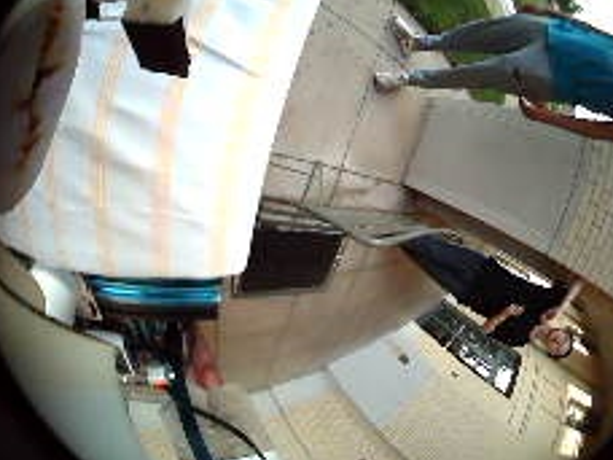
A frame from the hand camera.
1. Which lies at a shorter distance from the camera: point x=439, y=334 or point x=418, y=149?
point x=418, y=149
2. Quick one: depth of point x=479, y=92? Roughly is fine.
4 ft
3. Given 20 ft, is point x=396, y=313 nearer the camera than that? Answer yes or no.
yes
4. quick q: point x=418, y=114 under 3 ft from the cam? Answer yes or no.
no
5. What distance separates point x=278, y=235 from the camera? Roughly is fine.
2 ft
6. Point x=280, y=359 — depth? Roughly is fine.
6 ft
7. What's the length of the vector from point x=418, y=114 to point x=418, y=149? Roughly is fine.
1 ft
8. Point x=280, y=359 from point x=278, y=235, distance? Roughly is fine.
6 ft
